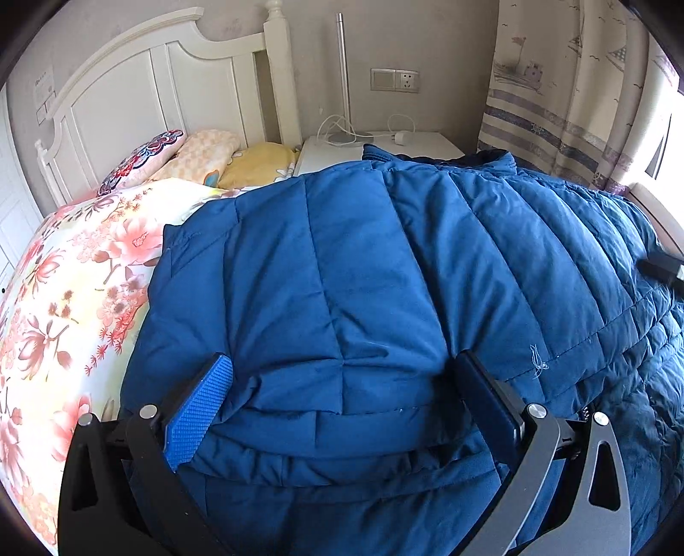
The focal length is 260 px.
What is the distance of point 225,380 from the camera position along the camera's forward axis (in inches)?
4.09

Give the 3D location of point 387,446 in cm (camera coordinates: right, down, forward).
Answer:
(1.8, 6.9, 9.5)

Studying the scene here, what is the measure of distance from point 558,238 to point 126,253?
1.313 feet

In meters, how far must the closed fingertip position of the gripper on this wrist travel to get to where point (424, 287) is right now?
0.052

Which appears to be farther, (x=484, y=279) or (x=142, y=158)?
(x=142, y=158)

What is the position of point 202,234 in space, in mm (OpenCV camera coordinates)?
(-100, -34, 166)

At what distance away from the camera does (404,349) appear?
11.1 cm

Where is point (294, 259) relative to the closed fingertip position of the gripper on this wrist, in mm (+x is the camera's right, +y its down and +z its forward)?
(-26, -47, 10)

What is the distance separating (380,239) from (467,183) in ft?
0.310

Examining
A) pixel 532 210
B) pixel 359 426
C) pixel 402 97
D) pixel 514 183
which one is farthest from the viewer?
pixel 402 97

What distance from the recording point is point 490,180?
0.179 m

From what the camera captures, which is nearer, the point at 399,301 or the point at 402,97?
the point at 399,301

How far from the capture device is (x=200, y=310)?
13.1 centimetres

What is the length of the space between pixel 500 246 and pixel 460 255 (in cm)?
3.2

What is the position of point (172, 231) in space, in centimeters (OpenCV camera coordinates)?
(-13.8, -4.1, 17.8)

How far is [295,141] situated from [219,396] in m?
0.955

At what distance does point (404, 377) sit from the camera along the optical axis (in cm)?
10.7

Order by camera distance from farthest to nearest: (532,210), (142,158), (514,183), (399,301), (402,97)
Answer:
(402,97) > (142,158) > (514,183) > (532,210) > (399,301)

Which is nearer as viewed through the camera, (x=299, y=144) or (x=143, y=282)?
(x=143, y=282)

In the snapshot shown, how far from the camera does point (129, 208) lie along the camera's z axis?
0.246 m

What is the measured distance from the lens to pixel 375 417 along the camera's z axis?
0.331ft

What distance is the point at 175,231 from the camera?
0.176 m

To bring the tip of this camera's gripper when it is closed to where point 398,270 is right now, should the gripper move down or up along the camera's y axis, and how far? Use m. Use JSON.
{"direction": "up", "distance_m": 0.041}

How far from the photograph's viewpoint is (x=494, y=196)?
16.3 cm

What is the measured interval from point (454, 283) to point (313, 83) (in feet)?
3.060

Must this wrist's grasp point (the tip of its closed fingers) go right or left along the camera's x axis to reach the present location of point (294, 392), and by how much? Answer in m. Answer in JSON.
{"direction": "left", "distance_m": 0.021}

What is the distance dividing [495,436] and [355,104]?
3.264ft
